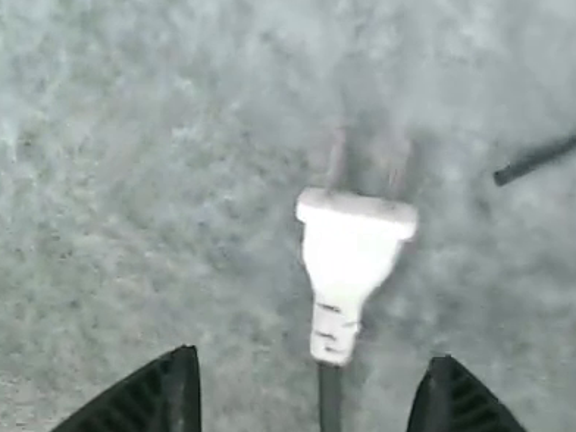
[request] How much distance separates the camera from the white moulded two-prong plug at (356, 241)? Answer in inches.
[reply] 5.4 inches
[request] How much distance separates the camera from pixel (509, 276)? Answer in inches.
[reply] 5.9 inches
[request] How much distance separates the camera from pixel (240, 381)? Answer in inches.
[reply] 6.7 inches
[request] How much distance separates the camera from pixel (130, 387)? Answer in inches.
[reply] 4.2 inches
